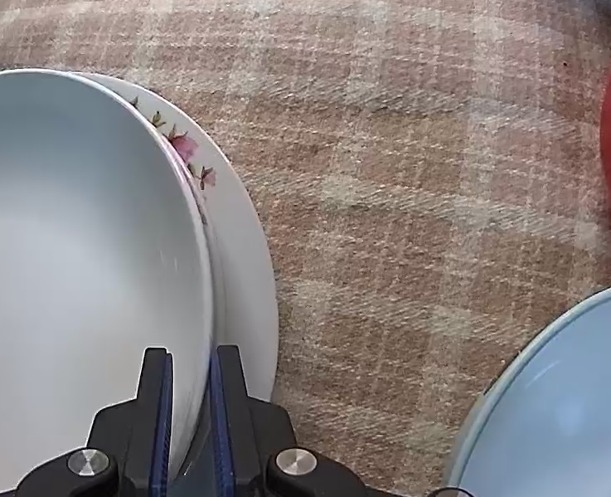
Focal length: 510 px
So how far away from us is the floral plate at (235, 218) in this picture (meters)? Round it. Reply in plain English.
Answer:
By my estimate, the floral plate at (235, 218) is 0.16 m from the camera.
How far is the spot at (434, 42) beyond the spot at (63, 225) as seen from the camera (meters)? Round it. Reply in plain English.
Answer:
Depth-wise, the spot at (434, 42) exceeds the spot at (63, 225) by 0.03 m.
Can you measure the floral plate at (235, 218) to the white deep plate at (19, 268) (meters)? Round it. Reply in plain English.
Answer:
The floral plate at (235, 218) and the white deep plate at (19, 268) are 0.08 m apart.
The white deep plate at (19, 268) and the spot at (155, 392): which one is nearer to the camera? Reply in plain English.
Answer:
Measured from the camera, the closer of the white deep plate at (19, 268) and the spot at (155, 392) is the spot at (155, 392).
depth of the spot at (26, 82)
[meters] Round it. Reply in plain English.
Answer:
From where the picture was taken, the spot at (26, 82) is about 0.15 m away.
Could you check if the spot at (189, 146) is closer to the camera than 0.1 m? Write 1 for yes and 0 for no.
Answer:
0
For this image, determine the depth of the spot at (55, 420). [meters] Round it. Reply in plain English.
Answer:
In this image, the depth of the spot at (55, 420) is roughly 0.15 m.
